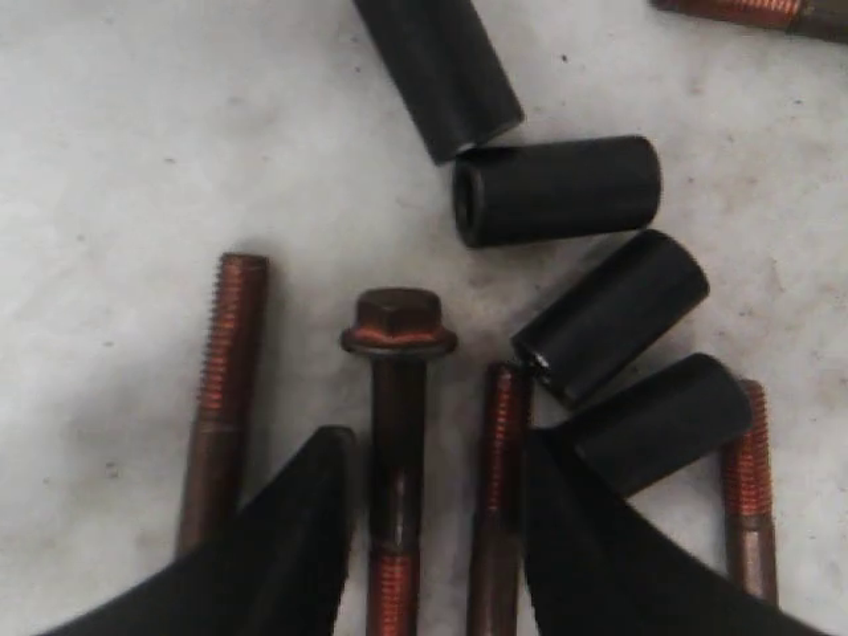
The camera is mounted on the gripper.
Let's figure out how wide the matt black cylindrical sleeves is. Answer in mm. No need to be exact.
15 mm
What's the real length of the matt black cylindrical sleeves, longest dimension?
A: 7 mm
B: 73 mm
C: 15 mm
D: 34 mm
D
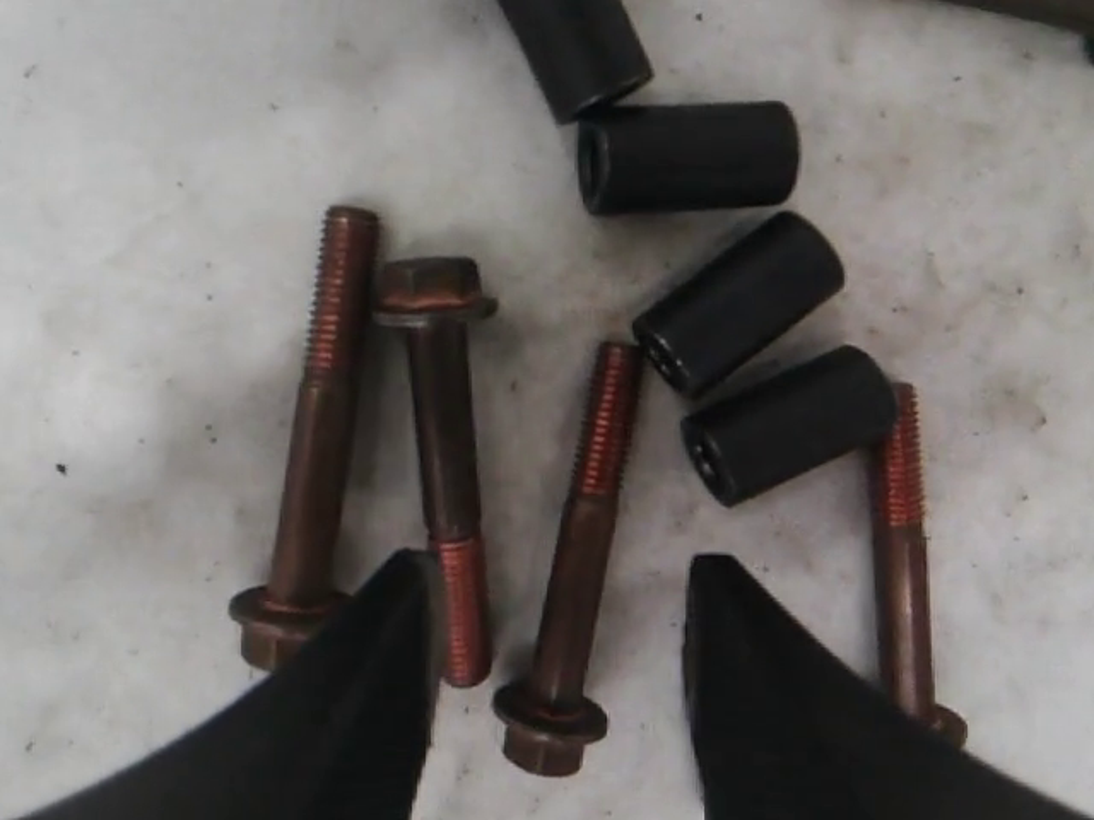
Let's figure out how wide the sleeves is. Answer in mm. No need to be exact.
16 mm
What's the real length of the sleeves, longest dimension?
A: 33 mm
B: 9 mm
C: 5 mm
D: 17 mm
A
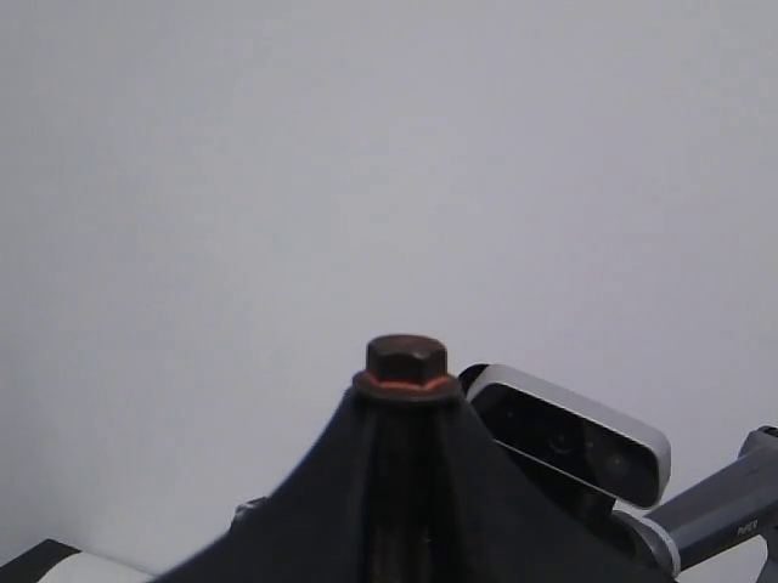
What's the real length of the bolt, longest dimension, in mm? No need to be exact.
15 mm
